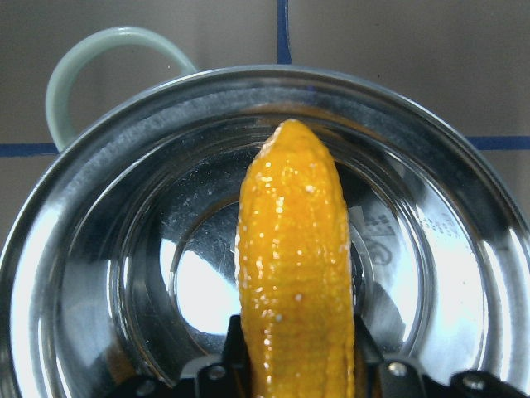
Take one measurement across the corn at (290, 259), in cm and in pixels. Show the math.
Actual size ~ 4.0 cm
Opposite edges: (236, 262), (350, 256)
Size in pixels = sqrt((350 - 236)**2 + (262 - 256)**2) = 114 px
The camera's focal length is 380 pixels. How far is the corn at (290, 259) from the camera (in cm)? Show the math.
Depth = focal length * actual size / size in pixels = 380 * 4.0 / 114 = 13.3 cm
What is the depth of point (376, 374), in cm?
11.4
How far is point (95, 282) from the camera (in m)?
0.207
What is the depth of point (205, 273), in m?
0.254
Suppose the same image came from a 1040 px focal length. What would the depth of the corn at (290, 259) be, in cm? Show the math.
Depth = focal length * actual size / size in pixels = 1040 * 4.0 / 114 = 36.5 cm
